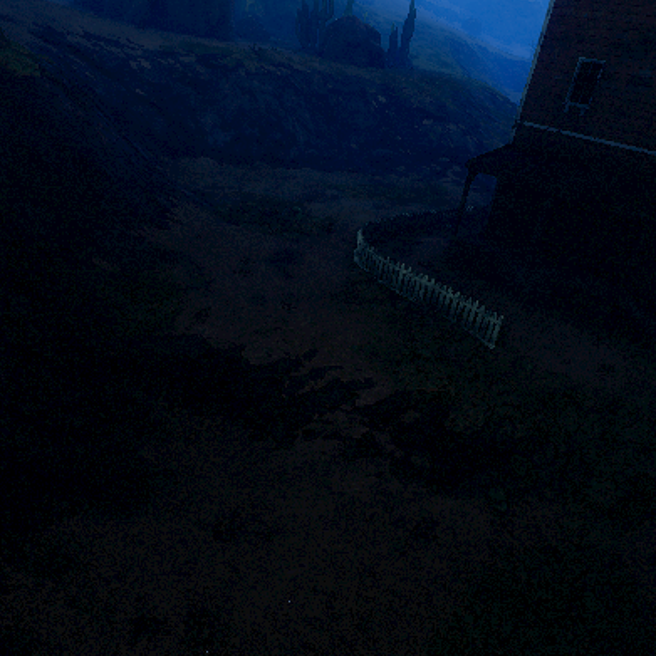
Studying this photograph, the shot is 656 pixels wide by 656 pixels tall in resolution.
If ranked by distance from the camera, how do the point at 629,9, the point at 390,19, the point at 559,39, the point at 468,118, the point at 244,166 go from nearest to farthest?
the point at 629,9
the point at 559,39
the point at 244,166
the point at 468,118
the point at 390,19

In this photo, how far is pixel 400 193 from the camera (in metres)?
31.8

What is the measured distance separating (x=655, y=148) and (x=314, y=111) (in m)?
22.5

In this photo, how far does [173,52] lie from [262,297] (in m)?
23.5

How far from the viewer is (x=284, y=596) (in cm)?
949

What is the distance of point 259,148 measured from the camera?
31.6 m

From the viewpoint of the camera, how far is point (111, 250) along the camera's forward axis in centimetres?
1613

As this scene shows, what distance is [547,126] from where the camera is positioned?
1914 centimetres

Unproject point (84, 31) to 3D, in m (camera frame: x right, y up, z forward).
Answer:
(-13.23, 15.96, 30.91)

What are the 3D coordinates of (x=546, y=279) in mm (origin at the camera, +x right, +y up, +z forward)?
(7287, 1565, 18149)

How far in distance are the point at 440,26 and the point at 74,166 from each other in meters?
76.9

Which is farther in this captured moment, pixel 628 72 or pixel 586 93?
pixel 586 93

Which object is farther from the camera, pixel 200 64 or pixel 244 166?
pixel 200 64

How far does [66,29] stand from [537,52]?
80.1 feet

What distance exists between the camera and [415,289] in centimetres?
1766

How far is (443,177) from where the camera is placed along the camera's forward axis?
3449 centimetres

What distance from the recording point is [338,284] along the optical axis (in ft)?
59.5

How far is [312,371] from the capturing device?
46.0ft

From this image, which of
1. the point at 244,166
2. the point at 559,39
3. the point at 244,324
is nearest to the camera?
the point at 244,324

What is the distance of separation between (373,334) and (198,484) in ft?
19.5

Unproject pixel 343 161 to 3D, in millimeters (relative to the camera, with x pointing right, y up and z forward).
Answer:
(911, 10095, 34233)

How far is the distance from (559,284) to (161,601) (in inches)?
592

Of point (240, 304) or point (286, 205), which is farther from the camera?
point (286, 205)
